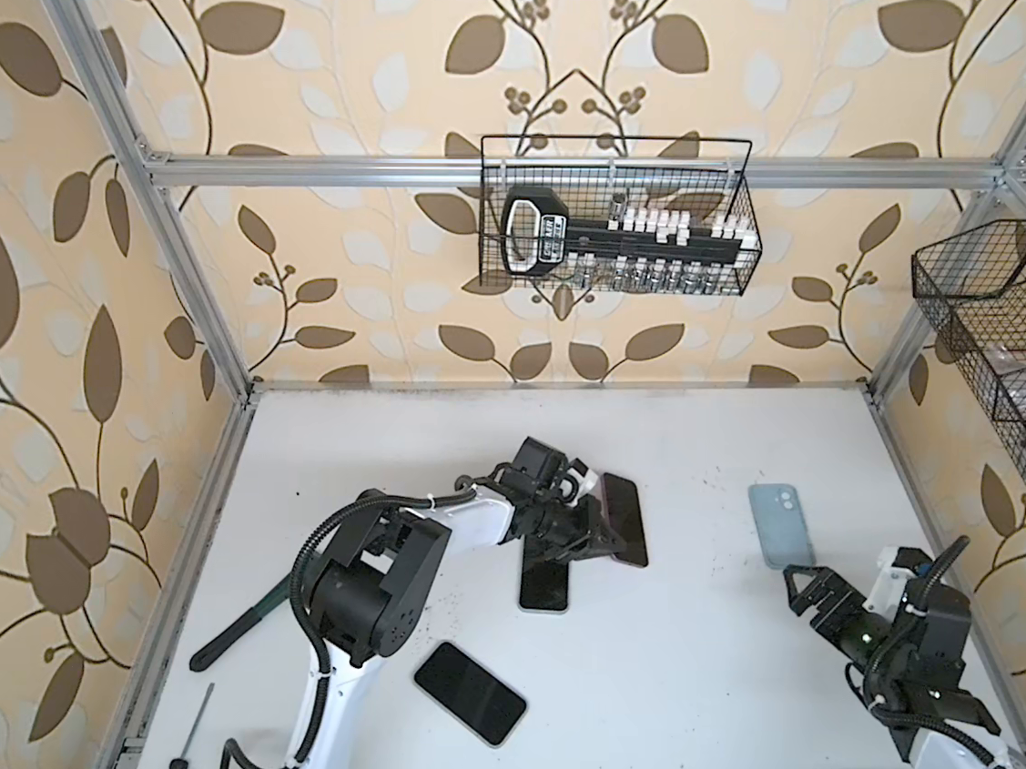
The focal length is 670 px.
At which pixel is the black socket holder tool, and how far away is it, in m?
(538, 237), 0.852 m
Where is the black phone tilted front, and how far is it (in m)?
(449, 675), 0.881 m
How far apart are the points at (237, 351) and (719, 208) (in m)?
0.852
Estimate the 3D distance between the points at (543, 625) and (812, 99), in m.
0.786
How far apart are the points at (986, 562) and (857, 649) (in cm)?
40.7
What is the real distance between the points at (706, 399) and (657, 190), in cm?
42.1
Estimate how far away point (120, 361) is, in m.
0.922
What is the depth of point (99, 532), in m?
0.887
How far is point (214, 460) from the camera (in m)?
1.190
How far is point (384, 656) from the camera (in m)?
0.588
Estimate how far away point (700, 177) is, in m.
0.916
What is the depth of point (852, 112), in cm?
87.9
